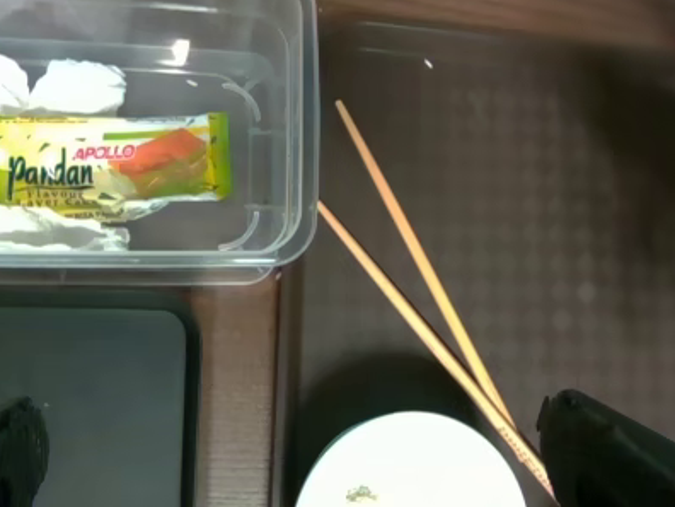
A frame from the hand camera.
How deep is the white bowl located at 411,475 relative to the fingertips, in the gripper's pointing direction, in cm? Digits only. 14.2
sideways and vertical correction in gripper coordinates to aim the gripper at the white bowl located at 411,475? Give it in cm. 6.8 right and 18.4 down
